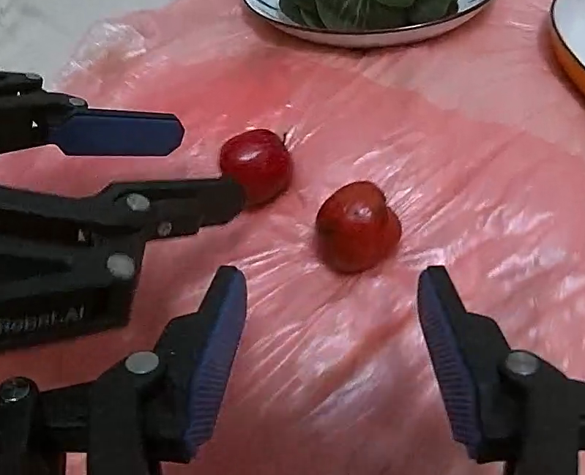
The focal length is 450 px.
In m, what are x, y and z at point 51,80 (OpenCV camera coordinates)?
(-0.183, -0.108, 0.288)

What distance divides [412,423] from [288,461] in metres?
0.044

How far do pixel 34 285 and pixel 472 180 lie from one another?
17.5 cm

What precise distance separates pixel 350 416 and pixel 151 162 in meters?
0.152

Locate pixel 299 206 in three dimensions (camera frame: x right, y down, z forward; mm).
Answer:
(3, -14, 198)

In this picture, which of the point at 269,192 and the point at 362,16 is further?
the point at 362,16

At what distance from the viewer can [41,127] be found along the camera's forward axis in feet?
0.473

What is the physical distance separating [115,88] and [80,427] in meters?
0.230

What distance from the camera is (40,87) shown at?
0.512 ft

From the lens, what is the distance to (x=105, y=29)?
11.11 inches

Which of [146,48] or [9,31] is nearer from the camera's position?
[146,48]

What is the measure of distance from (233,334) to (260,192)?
0.089 metres

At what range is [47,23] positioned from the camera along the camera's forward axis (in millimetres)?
347

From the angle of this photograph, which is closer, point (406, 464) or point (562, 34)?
point (406, 464)

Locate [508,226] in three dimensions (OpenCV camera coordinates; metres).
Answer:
(0.090, -0.002, 0.175)

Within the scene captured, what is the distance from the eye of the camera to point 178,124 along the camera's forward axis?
0.589 feet

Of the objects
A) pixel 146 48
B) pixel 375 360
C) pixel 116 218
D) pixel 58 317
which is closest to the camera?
pixel 58 317

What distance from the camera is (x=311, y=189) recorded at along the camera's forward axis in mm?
201

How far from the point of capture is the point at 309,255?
0.609 ft

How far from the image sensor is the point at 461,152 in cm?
19.8

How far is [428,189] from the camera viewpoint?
19.0 centimetres

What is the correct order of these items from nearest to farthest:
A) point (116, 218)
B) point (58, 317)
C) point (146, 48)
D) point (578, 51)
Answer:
point (58, 317), point (116, 218), point (578, 51), point (146, 48)

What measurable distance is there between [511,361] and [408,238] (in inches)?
4.13
